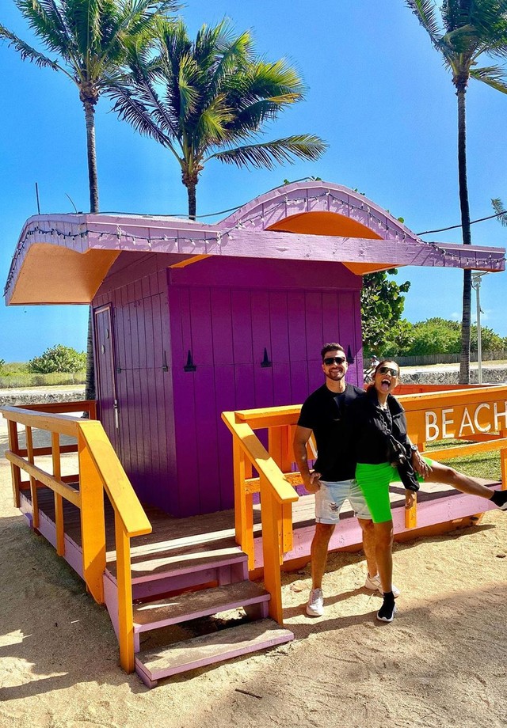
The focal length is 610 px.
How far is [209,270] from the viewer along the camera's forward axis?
5.43m

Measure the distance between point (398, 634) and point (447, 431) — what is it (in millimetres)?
1982

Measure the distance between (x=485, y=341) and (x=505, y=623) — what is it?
50020mm

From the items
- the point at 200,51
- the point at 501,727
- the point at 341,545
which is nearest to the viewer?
the point at 501,727

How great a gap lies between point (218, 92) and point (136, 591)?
17.9m

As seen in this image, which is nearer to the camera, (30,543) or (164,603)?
(164,603)

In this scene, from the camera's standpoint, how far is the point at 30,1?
16328 millimetres

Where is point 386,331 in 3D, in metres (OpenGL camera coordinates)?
(3.95, 0.95, -18.25)

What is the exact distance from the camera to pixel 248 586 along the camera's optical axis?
13.4 ft

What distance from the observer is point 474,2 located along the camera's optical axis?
16812mm

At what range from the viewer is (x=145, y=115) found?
19.6m

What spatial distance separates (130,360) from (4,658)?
3.17 meters

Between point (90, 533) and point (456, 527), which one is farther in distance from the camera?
point (456, 527)

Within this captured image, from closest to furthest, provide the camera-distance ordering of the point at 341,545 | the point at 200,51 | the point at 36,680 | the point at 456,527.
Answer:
the point at 36,680, the point at 341,545, the point at 456,527, the point at 200,51

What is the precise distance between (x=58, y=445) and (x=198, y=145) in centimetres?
1595

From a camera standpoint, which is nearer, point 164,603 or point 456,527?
point 164,603

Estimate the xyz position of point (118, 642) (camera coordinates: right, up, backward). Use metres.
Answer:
(-0.87, -1.81, -3.97)

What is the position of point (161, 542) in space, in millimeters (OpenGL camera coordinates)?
(-680, -1316, -4520)

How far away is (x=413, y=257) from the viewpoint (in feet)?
18.3

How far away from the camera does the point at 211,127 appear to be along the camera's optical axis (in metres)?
18.4

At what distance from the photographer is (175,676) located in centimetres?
348

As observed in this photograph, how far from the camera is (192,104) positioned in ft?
61.5

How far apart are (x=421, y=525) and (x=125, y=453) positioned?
3167 mm
